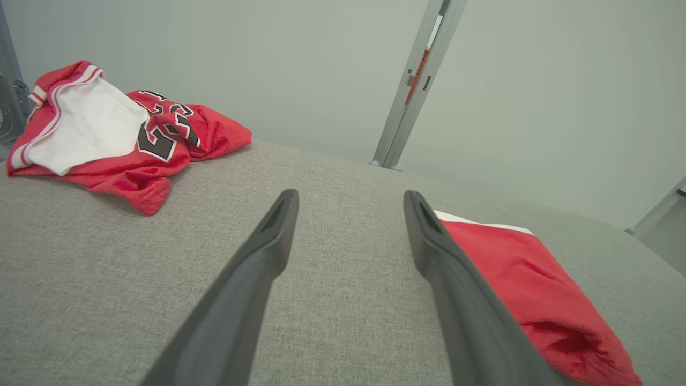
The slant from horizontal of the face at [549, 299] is 12°.
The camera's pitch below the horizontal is 35°.
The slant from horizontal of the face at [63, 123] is 22°.
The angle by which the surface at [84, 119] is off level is 20°.
